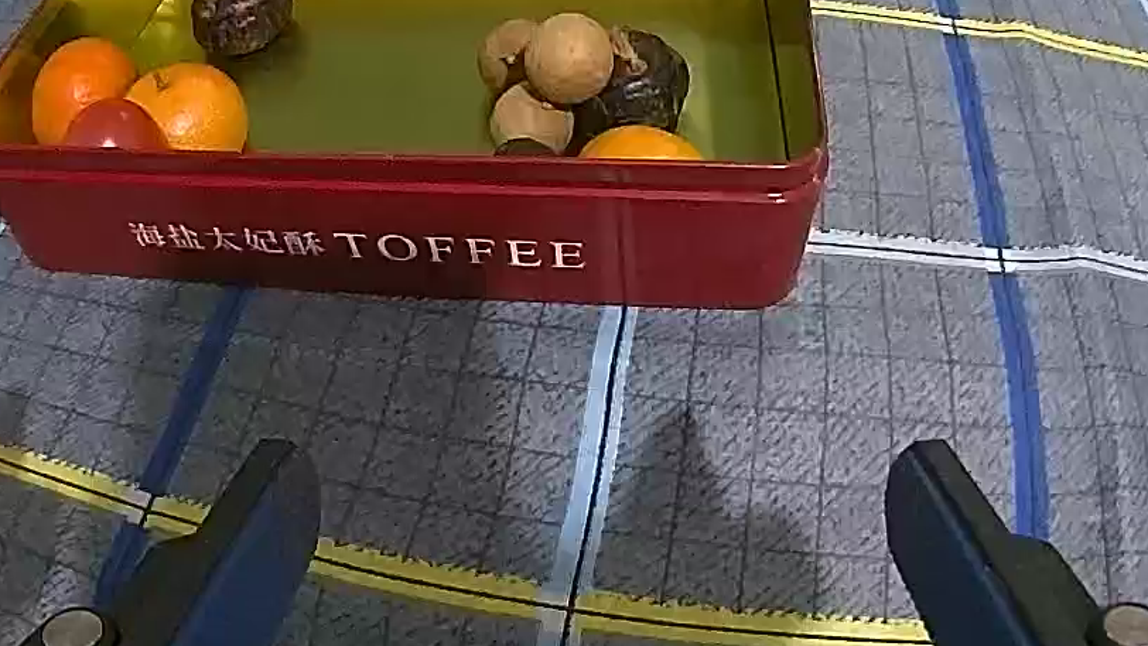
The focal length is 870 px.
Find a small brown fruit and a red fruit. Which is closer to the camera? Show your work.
Small brown fruit: pixel (566, 61), depth ≈ 22.4 cm
Red fruit: pixel (102, 125), depth ≈ 20.1 cm
Compare the depths: 20.1 < 22.4
Answer: red fruit
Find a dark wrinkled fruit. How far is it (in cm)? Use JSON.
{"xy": [243, 10], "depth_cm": 27.7}
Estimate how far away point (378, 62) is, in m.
0.286
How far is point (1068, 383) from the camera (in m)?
0.205
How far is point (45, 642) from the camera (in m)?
0.064
